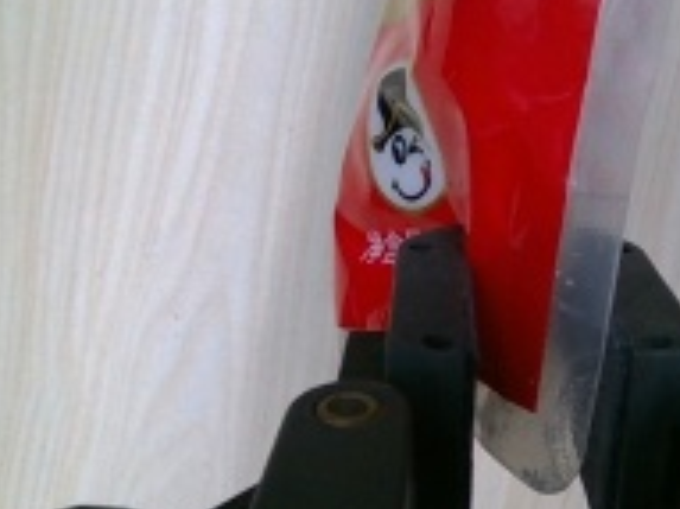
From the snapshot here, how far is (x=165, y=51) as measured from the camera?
12.94 inches

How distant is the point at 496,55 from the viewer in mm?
92

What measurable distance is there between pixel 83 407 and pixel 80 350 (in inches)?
0.92

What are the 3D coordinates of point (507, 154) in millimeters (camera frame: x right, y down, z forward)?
(20, -12, 92)

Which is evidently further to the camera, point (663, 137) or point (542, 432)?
point (663, 137)

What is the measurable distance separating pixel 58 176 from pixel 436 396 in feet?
0.943

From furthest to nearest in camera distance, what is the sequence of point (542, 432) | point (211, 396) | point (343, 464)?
point (211, 396) → point (542, 432) → point (343, 464)

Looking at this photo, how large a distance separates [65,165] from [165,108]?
0.157 feet

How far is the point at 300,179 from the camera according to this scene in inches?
12.40

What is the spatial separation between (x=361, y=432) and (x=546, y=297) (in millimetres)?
30

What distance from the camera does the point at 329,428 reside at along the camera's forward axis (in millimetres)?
73

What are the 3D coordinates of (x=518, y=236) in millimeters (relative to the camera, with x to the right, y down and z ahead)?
(22, -2, 92)

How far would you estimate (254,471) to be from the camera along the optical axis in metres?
0.317

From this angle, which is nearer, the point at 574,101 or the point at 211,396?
the point at 574,101

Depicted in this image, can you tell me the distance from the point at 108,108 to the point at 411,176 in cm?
22.5

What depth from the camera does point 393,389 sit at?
0.079 metres

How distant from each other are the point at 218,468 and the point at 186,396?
0.104 feet

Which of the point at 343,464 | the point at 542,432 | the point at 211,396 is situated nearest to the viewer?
the point at 343,464

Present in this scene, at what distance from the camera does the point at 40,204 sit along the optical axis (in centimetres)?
33.9

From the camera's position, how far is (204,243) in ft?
1.061

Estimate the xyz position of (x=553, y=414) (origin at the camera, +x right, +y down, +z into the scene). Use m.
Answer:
(0.026, 0.020, 0.091)

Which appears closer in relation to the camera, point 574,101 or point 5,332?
point 574,101

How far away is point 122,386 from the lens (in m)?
0.330
